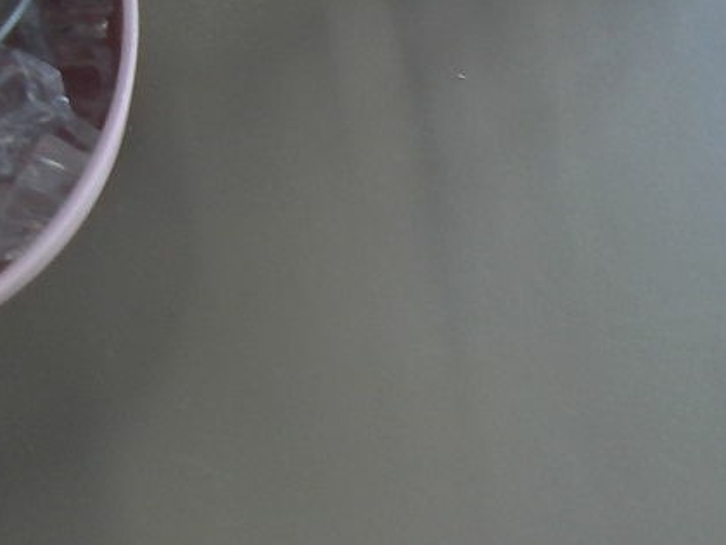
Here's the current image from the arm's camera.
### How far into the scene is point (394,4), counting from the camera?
Point (394,4) lies at roughly 0.337 meters from the camera.

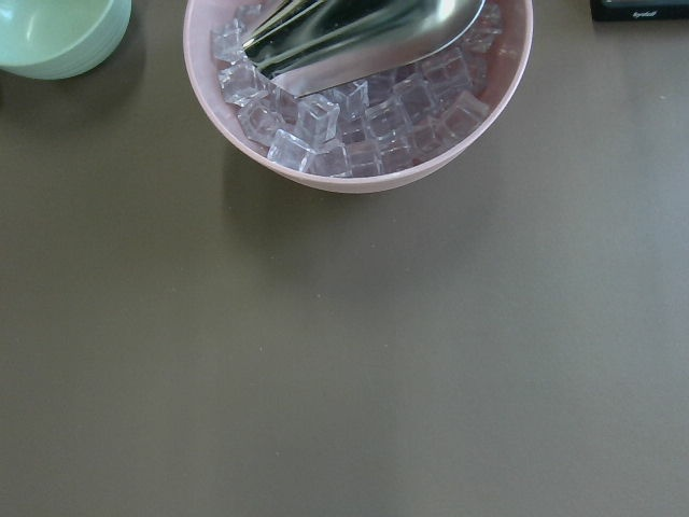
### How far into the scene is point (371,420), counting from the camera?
Point (371,420) lies at roughly 0.332 meters from the camera.

